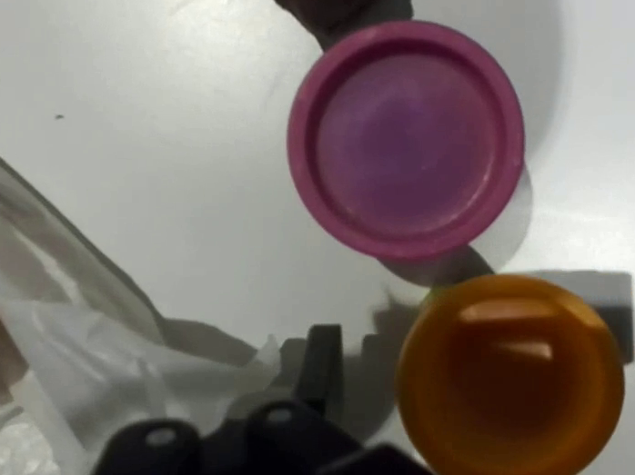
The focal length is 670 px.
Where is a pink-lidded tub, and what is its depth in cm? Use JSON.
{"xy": [408, 140], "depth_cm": 14.5}
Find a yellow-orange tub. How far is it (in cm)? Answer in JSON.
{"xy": [511, 444], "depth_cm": 15.4}
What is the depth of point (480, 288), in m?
0.15
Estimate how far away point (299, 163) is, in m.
0.14
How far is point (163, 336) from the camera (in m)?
0.20
